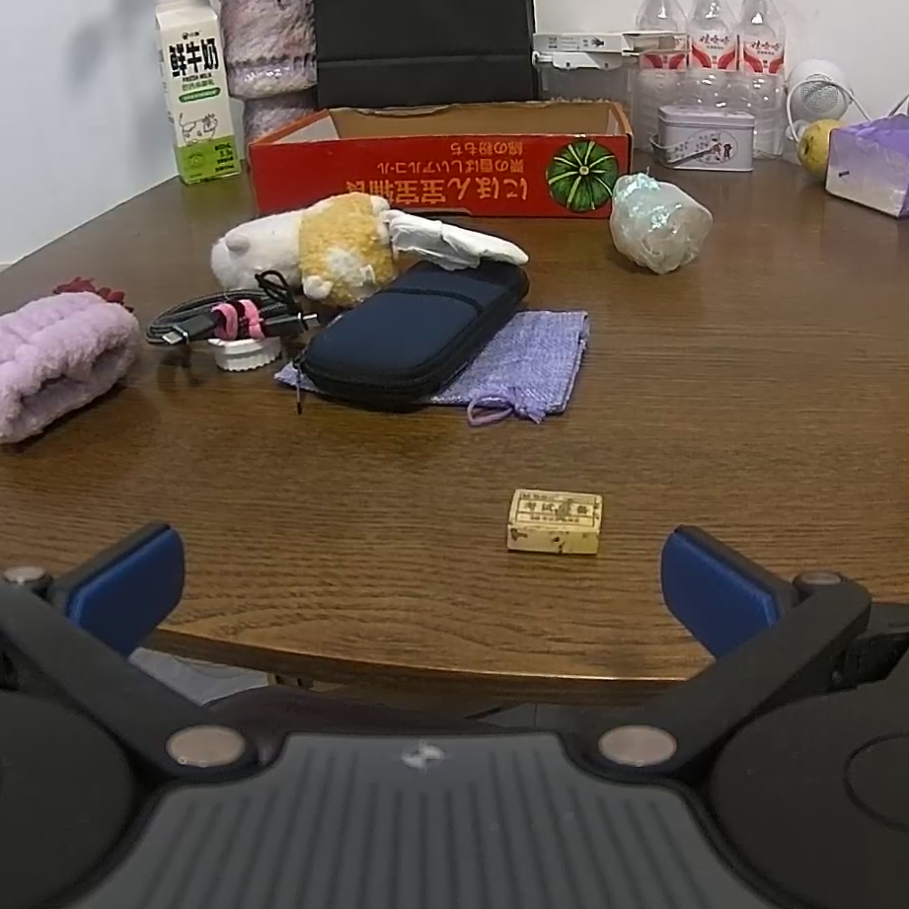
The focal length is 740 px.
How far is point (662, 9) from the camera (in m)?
0.771
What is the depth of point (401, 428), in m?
0.315
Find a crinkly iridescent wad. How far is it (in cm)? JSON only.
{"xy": [658, 229], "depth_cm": 44.0}
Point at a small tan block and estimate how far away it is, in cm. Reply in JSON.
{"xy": [554, 520], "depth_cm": 23.5}
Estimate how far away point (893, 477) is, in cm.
25.2
